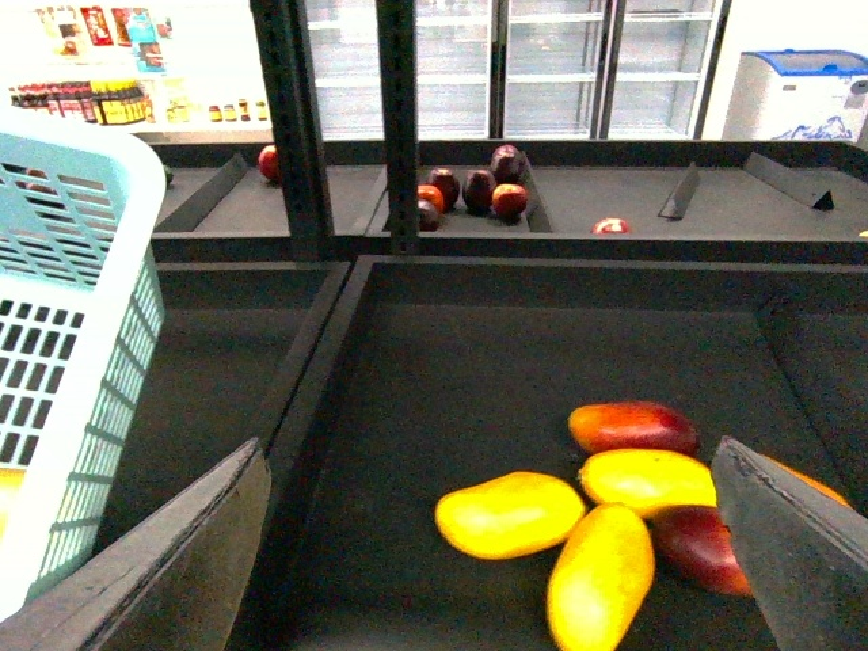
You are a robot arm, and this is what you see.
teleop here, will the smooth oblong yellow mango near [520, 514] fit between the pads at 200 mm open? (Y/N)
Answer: Y
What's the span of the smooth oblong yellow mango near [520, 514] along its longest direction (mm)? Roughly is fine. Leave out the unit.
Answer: 126
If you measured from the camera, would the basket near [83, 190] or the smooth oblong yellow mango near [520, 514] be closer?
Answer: basket
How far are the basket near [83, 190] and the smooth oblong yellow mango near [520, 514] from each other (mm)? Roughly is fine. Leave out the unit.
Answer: 401
